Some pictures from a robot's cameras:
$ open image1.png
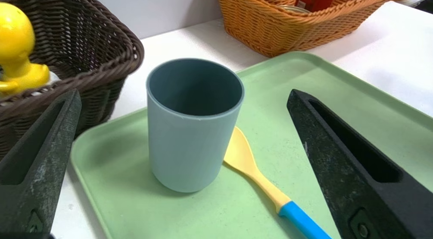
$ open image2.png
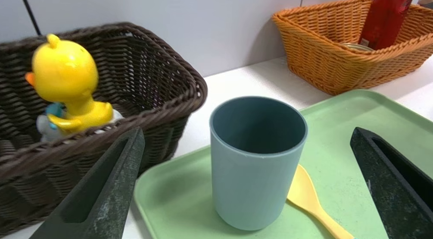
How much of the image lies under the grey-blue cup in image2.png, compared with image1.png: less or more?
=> less
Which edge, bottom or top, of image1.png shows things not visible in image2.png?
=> bottom
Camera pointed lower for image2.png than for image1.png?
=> no
